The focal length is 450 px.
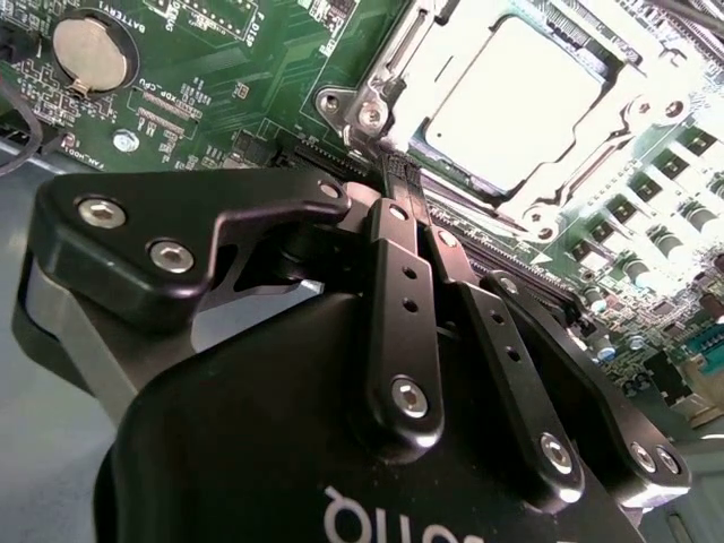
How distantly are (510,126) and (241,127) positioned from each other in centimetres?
8.6

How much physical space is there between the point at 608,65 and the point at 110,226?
0.139 metres

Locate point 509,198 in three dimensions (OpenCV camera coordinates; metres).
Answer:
(0.052, -0.025, 0.155)

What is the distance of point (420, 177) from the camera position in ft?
0.498

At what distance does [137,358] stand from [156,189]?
0.033 meters

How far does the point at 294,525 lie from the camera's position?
0.175 ft

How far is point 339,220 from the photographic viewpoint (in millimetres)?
117

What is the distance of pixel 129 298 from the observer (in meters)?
0.070

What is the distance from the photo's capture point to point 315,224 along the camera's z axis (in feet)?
0.368

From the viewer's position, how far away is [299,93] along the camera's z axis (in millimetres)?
139

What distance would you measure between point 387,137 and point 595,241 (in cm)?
9.3

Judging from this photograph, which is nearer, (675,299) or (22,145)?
(22,145)

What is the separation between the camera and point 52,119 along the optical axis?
145mm

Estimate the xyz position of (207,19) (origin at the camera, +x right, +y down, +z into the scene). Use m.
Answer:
(-0.043, -0.071, 0.127)

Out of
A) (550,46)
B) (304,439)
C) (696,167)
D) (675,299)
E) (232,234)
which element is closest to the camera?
(304,439)

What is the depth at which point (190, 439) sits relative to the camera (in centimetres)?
5.6

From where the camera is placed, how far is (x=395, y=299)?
0.089 metres

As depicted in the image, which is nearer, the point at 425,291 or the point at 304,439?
the point at 304,439

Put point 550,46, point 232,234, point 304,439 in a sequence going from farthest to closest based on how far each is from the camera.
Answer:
point 550,46 → point 232,234 → point 304,439

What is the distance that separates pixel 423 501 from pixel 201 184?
71mm

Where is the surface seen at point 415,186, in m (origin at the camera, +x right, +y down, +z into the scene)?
(0.018, -0.027, 0.147)

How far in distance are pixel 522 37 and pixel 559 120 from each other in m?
0.029

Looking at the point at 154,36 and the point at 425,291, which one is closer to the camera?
the point at 425,291
